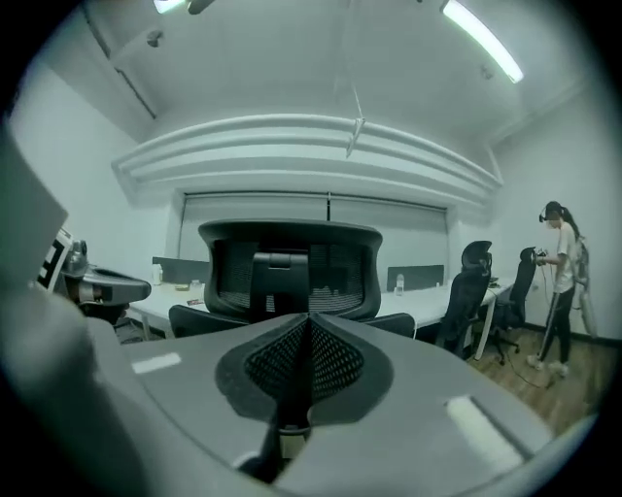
How far from the camera would you say point (307, 190) is, in m?

1.49

Report the depth value at point (321, 189). Give it in m.

1.47

Based on this photo, what's the distance between point (199, 207) and point (362, 136), in m?

1.82

How far away from the viewer does point (199, 207) sit, in m?

1.42

Nearer to camera: point (246, 206), or point (362, 136)?

point (362, 136)

How far away from the viewer does point (388, 238) sit, in m?

1.53

